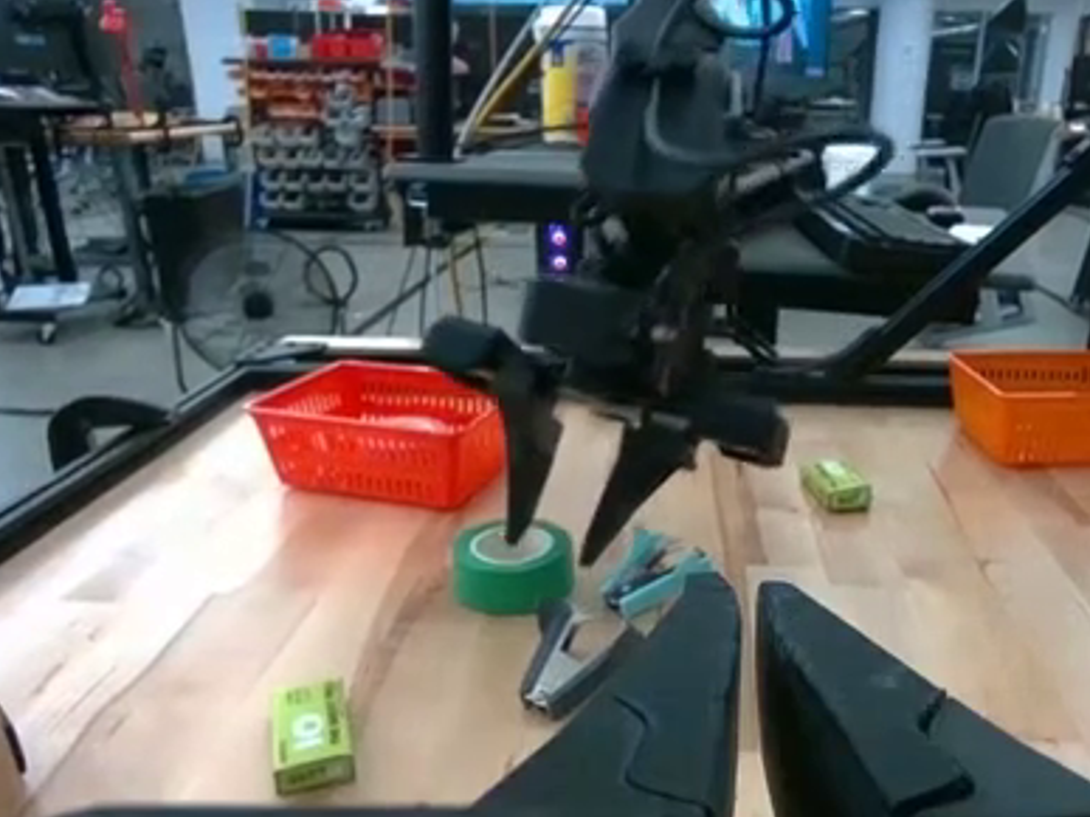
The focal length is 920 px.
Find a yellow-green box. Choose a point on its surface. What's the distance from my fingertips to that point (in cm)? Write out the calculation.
Where the fingertips would meet: at (748, 618), depth ≈ 11.0 cm
Yellow-green box: at (314, 742), depth ≈ 33.5 cm
Ahead = object depth - fingertip depth = 33.5 - 11.0 = 22.5 cm
Right of the fingertips ≈ -13.9 cm
Down from the fingertips ≈ 8.6 cm
Total distance = sqrt(ahead^2 + right^2 + down^2) = sqrt(22.5^2 + (-13.9)^2 + 8.6^2) = 27.8 cm
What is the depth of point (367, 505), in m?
0.548
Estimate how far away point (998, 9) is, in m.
3.522
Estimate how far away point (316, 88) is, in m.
3.375
